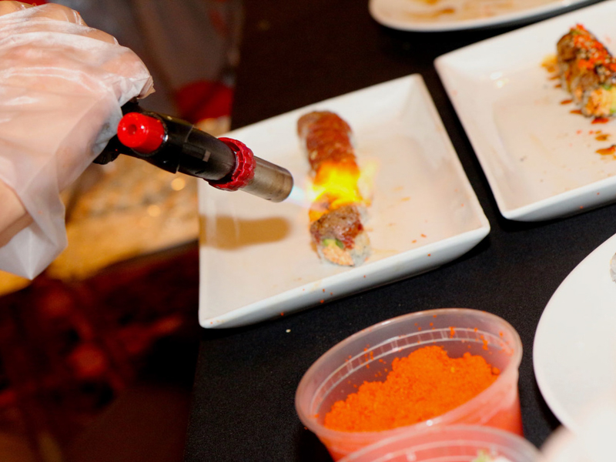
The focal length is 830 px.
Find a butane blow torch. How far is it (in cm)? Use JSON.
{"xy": [195, 155], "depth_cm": 53.8}
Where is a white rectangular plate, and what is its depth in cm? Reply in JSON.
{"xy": [395, 225], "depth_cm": 69.0}
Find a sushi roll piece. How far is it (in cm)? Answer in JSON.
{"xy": [334, 189], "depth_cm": 70.5}
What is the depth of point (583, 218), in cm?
62.2
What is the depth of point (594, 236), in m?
0.60
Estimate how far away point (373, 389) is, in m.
0.51
